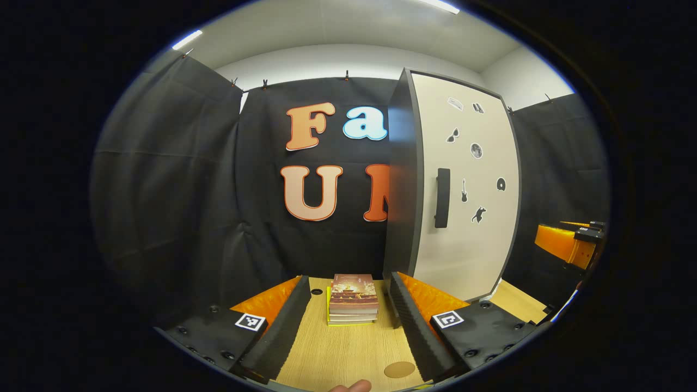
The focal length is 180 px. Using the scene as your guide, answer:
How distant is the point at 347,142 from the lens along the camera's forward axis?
87.5 cm

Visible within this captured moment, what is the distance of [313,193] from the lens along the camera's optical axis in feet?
2.885

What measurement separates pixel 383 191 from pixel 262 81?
3.779ft

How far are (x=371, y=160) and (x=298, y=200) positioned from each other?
436mm

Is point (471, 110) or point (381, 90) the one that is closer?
point (471, 110)

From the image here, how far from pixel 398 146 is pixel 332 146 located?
0.430 meters

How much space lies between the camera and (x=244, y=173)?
806 millimetres

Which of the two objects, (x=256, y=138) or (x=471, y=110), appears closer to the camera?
(x=471, y=110)

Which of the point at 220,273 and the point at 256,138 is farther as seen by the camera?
the point at 256,138

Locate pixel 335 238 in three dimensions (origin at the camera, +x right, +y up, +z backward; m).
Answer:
(-0.083, -0.232, -0.884)

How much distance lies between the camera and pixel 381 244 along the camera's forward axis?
2.844ft

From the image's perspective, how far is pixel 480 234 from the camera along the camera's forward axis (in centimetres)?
37.6

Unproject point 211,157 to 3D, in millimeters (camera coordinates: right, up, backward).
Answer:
(-676, 228, -619)

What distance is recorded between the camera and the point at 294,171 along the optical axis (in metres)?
0.869

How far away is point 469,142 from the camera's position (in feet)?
1.143

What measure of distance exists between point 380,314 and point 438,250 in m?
0.443

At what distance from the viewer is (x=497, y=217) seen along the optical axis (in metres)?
0.368
